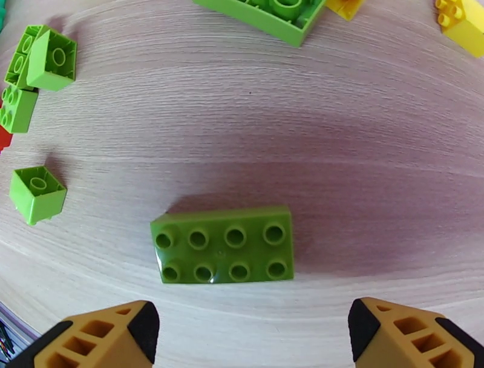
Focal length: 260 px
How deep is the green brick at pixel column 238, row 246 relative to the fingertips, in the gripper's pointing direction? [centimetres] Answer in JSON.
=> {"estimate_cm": 2.4}
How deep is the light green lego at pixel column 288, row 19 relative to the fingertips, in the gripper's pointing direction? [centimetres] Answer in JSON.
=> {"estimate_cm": 6.1}
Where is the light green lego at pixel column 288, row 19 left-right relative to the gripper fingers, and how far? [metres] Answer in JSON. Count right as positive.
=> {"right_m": 0.015}
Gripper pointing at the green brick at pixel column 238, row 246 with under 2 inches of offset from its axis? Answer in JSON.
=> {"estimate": true}
